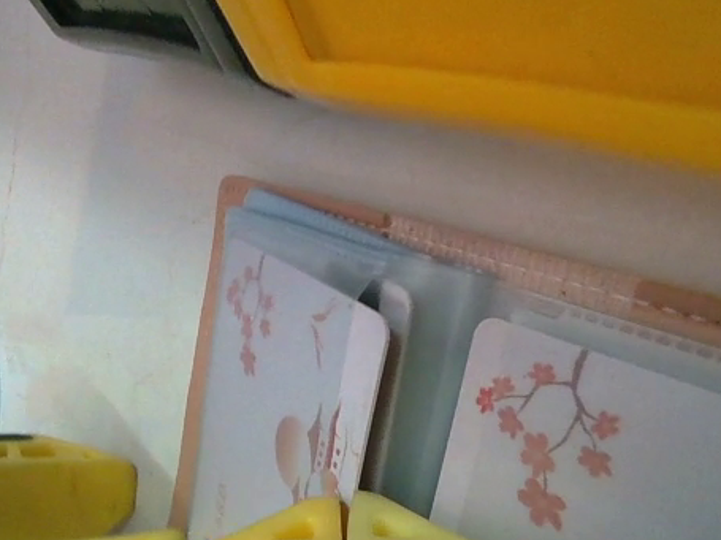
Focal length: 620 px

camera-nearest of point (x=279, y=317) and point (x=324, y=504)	Point (x=324, y=504).
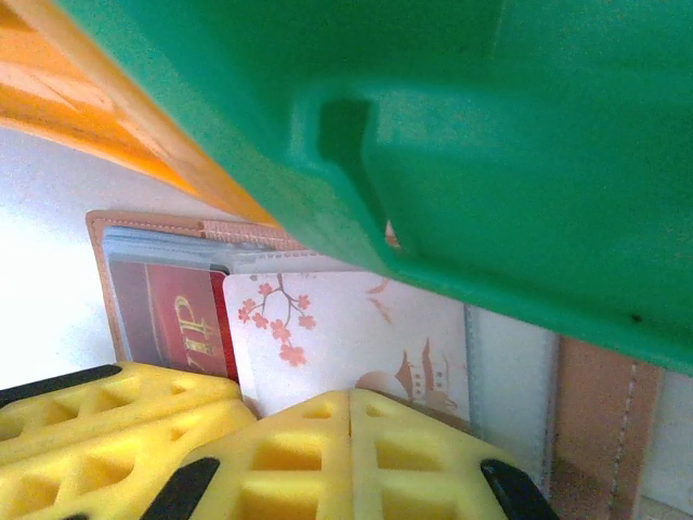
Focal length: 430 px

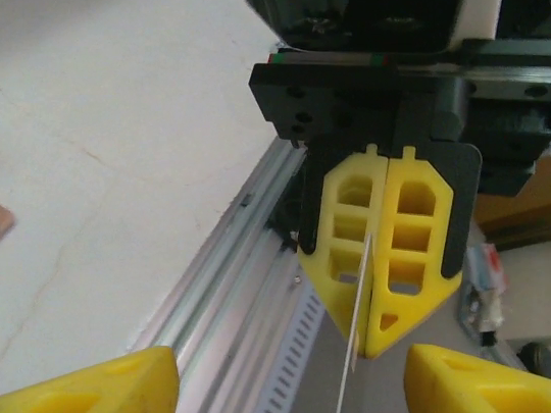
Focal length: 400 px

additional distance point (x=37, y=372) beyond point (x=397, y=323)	134 millimeters.
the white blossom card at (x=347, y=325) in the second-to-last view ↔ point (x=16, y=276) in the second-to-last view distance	206 millimeters.
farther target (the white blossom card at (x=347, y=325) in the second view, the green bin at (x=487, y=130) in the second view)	The white blossom card.
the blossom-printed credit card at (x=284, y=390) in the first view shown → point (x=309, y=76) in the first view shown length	70 millimeters.
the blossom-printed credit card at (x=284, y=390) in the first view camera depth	127 millimeters.
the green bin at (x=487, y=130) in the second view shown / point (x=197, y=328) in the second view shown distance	105 millimeters.
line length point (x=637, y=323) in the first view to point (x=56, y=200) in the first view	255 millimeters.
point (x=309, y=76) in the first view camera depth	79 millimeters.
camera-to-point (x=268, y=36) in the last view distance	540 millimeters.
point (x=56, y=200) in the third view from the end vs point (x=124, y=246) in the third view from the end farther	Point (x=56, y=200) in the third view from the end.
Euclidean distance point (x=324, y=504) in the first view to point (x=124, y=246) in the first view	148 millimeters.
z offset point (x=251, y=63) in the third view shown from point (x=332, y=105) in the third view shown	362 millimeters.
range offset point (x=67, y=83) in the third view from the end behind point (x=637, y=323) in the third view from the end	194 millimeters.
